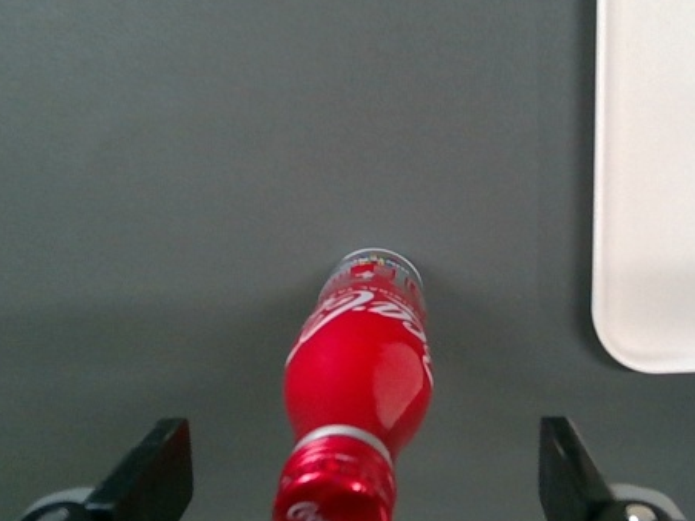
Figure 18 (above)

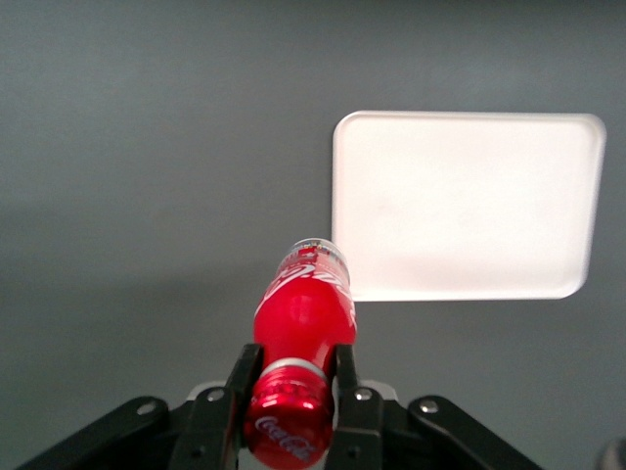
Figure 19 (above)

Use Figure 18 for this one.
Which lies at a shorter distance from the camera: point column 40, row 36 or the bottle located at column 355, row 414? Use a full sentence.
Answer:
Between the bottle located at column 355, row 414 and point column 40, row 36, the nearer to the camera turns out to be the bottle located at column 355, row 414.
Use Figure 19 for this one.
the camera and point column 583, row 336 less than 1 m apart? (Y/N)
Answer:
Y
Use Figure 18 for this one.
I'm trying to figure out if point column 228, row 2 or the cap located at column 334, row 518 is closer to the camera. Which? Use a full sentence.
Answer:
Between point column 228, row 2 and the cap located at column 334, row 518, the lens is nearest to the cap located at column 334, row 518.
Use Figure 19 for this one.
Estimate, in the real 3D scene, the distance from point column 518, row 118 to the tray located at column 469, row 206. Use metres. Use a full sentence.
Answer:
From point column 518, row 118 to the tray located at column 469, row 206 it is 0.138 m.
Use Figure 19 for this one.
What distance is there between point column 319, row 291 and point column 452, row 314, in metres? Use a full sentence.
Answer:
From point column 319, row 291 to point column 452, row 314 it is 0.460 m.
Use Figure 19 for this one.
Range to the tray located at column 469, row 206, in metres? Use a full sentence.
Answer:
The camera sees the tray located at column 469, row 206 at a depth of 0.550 m.
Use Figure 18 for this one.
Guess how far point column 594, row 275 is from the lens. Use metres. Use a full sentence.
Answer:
Along the camera's viewing axis, point column 594, row 275 is 0.300 m out.
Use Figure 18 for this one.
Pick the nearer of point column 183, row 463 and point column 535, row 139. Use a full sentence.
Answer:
In the comparison between point column 183, row 463 and point column 535, row 139, the closer to the camera is point column 183, row 463.
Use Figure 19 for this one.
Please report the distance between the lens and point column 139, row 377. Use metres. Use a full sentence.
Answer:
Seen from the camera, point column 139, row 377 lies at a depth of 0.570 m.
